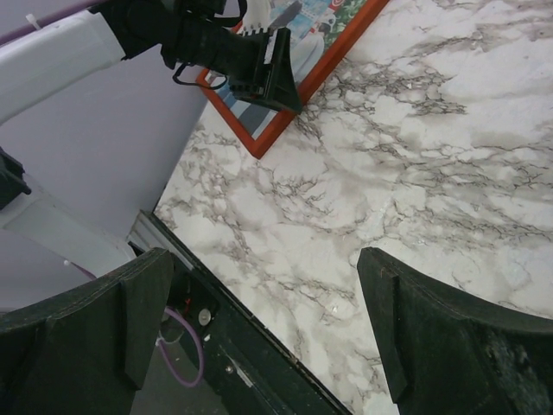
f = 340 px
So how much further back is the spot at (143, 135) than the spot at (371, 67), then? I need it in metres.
0.263
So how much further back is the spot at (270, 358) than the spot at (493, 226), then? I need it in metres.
0.132
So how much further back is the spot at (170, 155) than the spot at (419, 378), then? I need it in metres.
0.745
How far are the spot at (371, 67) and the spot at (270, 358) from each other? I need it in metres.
0.454
